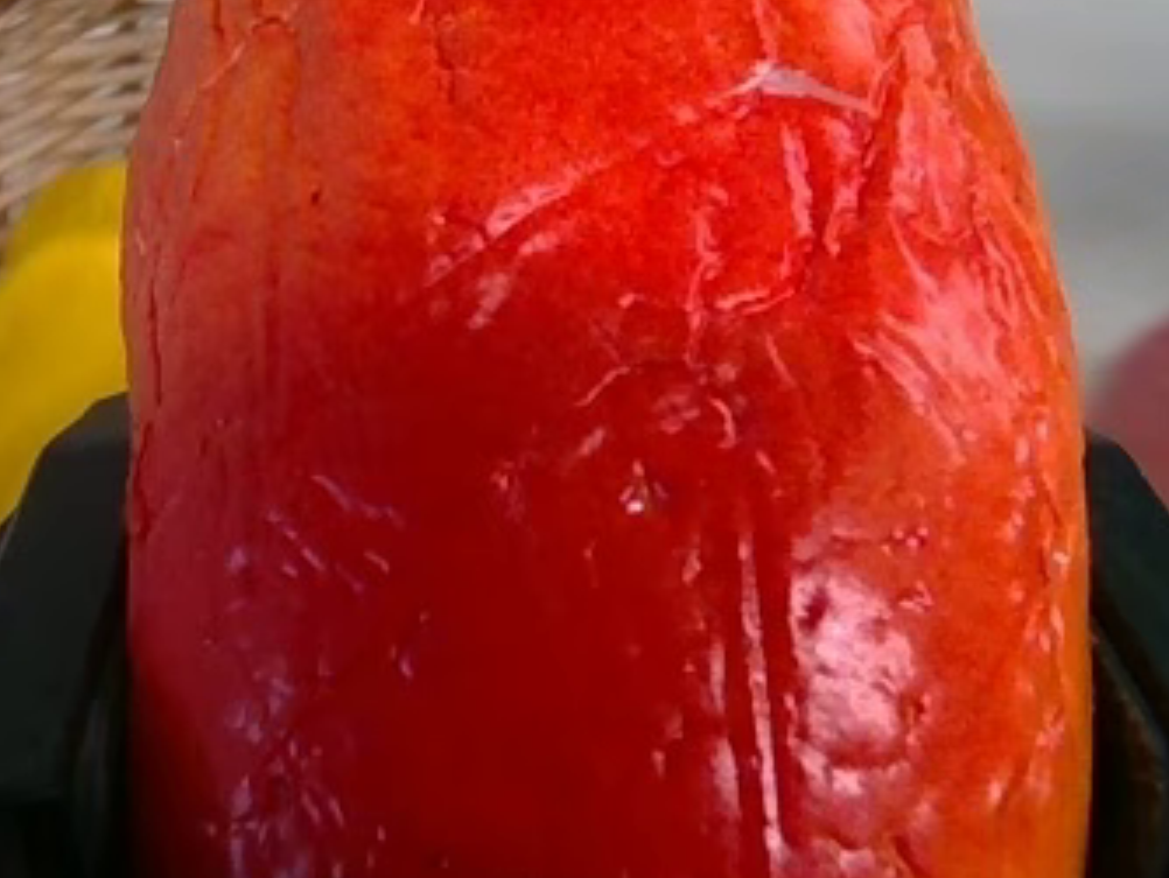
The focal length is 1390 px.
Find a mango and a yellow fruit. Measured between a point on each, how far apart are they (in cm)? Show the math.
Mango: at (614, 414), depth ~ 5.6 cm
Yellow fruit: at (1, 386), depth ~ 22.4 cm
Gap in the image plane ~ 7.6 cm
Depth gap = 22.4 - 5.6 = 16.8 cm
Distance = sqrt(gap in the image plane**2 + depth gap**2) = sqrt(7.6**2 + 16.8**2) = 18.4 cm
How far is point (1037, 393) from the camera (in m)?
0.061
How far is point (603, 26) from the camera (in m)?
0.061
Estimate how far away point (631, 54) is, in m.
0.060
